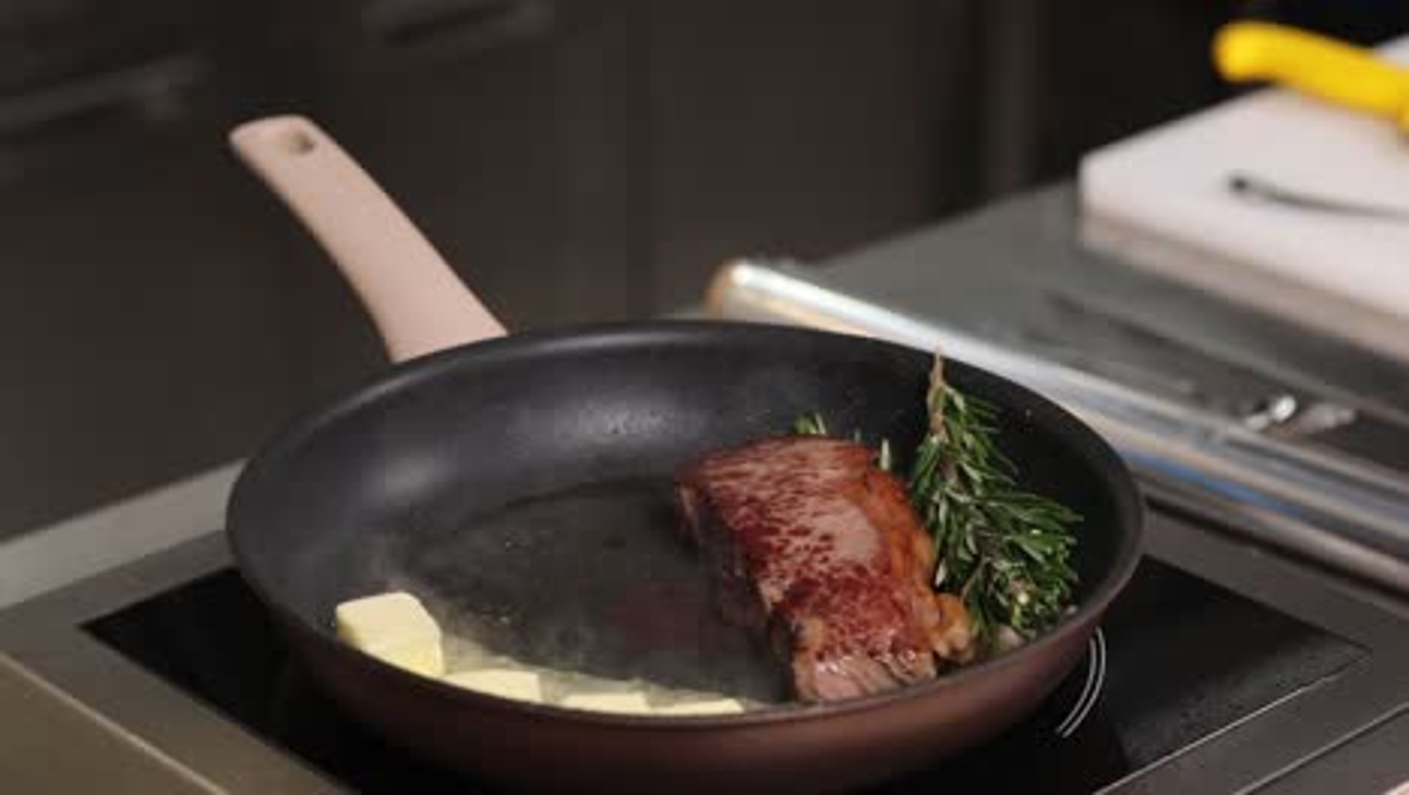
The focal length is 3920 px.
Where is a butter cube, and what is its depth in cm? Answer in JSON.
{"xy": [392, 630], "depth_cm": 118.6}
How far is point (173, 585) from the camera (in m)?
1.274
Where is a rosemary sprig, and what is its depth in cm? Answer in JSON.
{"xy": [989, 522], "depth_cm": 122.0}
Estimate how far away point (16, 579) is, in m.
1.325
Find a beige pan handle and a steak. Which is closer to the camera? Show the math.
Beige pan handle: at (365, 239), depth ~ 136.1 cm
Steak: at (823, 564), depth ~ 118.6 cm
Comparison: 118.6 < 136.1
Answer: steak
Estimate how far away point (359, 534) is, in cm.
127.7
